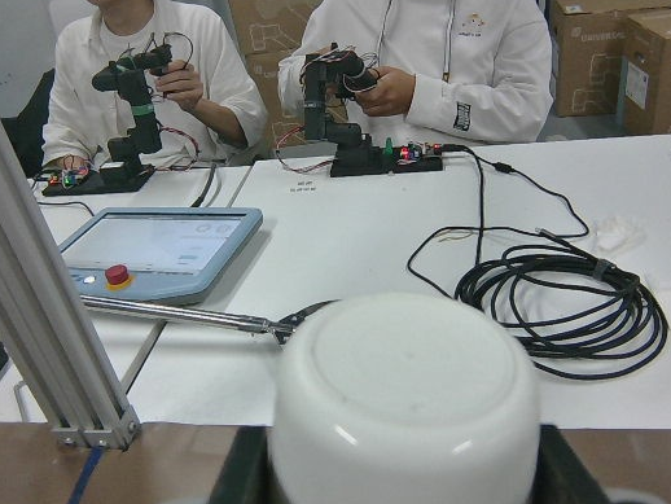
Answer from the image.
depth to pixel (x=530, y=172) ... 38.3 inches
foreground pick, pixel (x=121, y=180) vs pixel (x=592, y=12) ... pixel (x=121, y=180)
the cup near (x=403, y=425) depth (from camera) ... 4.4 inches
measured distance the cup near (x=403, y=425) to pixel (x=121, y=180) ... 43.4 inches
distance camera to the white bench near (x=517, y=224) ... 33.8 inches
